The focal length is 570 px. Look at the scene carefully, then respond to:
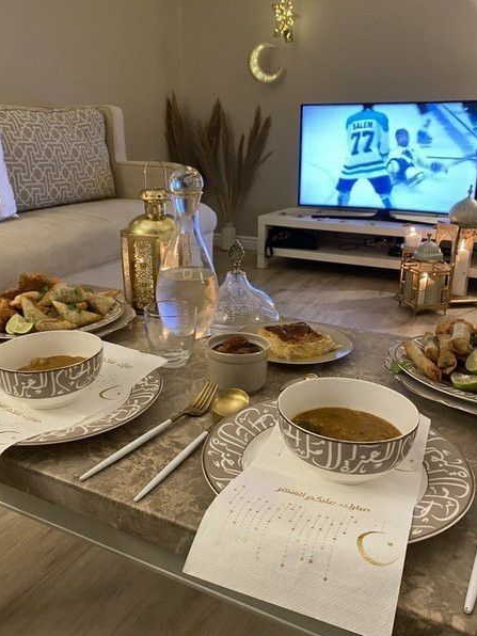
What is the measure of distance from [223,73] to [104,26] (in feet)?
2.94

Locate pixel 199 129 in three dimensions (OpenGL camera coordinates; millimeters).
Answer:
(-292, 1389, -4156)

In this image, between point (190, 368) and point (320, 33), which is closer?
point (190, 368)

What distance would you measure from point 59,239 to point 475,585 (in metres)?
1.93

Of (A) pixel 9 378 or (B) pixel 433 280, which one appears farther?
(B) pixel 433 280

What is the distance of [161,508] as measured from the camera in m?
0.53

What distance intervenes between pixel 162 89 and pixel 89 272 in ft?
7.58

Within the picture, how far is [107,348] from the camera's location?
852 millimetres

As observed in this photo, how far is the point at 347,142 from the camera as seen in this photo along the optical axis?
11.1ft

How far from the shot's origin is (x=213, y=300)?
1.00 m

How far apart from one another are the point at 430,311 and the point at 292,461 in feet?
7.83

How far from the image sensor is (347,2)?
345 cm

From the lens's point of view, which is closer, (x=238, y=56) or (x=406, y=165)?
(x=406, y=165)

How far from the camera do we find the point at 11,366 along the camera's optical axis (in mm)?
701

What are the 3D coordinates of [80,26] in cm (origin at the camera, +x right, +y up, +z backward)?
(-92, 170, -327)

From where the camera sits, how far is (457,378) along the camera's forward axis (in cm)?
75

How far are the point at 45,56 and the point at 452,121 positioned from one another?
2264mm

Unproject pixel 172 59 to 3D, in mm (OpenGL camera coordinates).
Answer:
(-477, 1863, -4051)

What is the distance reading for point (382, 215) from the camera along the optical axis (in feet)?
11.3

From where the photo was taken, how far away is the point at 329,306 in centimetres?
288

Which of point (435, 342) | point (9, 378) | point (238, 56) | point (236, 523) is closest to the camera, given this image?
point (236, 523)

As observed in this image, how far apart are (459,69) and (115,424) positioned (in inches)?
132

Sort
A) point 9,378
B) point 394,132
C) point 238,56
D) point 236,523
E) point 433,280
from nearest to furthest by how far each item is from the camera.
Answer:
point 236,523
point 9,378
point 433,280
point 394,132
point 238,56
